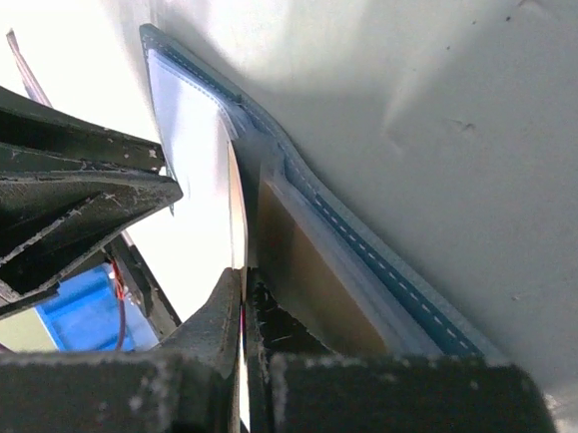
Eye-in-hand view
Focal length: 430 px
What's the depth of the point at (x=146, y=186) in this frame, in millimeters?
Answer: 172 millimeters
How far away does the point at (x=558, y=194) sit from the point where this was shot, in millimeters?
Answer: 67 millimeters
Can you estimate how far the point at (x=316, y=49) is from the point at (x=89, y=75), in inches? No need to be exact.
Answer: 9 inches
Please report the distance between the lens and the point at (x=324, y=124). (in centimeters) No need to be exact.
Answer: 10 centimeters
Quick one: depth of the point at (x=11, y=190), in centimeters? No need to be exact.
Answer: 14 centimeters
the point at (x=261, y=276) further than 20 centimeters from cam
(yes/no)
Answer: No
